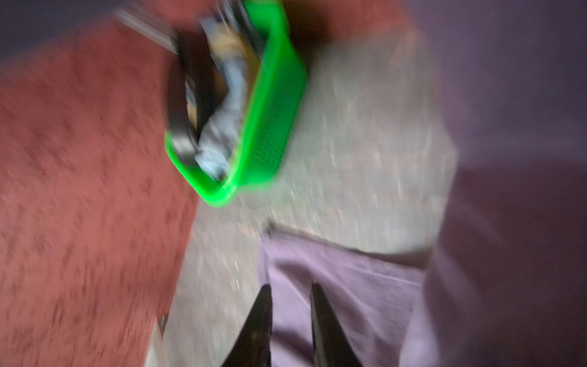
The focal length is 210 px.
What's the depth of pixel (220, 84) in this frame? Approx. 0.327 metres
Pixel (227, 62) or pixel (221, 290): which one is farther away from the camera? Pixel (221, 290)
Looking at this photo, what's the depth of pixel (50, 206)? Approx. 0.432 metres
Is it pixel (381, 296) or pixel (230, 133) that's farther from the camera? Pixel (230, 133)
